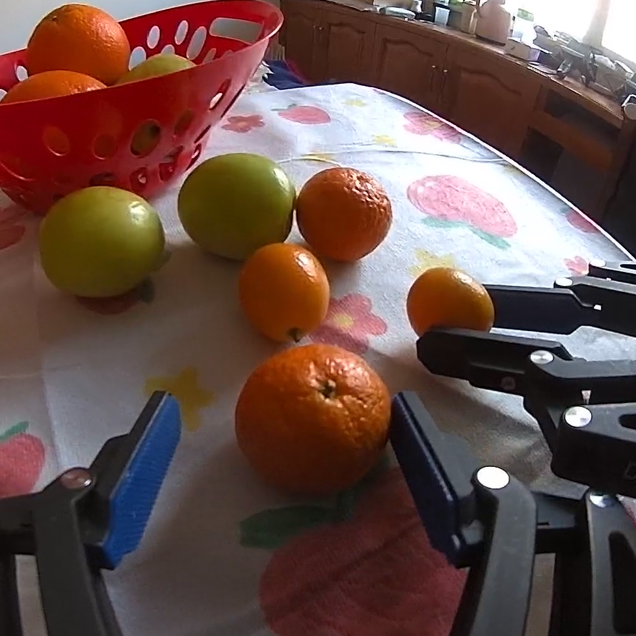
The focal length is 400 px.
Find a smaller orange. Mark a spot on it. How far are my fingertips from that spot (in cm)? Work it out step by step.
Where the fingertips would meet: pixel (286, 400), depth ≈ 13.1 cm
Smaller orange: pixel (285, 291), depth ≈ 14.2 cm
Ahead = object depth - fingertip depth = 14.2 - 13.1 = 1.1 cm
Right of the fingertips ≈ 0.0 cm
Down from the fingertips ≈ -3.6 cm
Distance = sqrt(ahead^2 + right^2 + down^2) = sqrt(1.1^2 + 0.0^2 + (-3.6)^2) = 3.8 cm
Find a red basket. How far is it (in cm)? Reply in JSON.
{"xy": [187, 105], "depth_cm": 16.2}
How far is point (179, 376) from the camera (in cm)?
14.6
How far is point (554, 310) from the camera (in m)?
0.14
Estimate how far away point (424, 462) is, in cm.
8.4
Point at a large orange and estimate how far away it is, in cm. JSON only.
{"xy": [312, 417], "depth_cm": 9.7}
